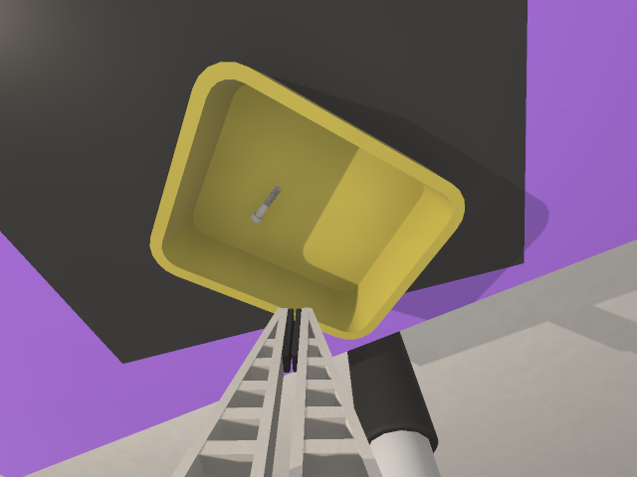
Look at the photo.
Input: I need to know: is the tray @ column 319, row 217 over 9cm from the camera? Write 1 for yes and 0 for no.
Output: 1
Input: Which of the bolt @ column 265, row 205 or point column 634, row 370 is the shorter distance from the camera?
Output: The bolt @ column 265, row 205
Input: Identify the one closer to the camera: point column 115, row 398 or point column 15, row 57.
Output: Point column 15, row 57
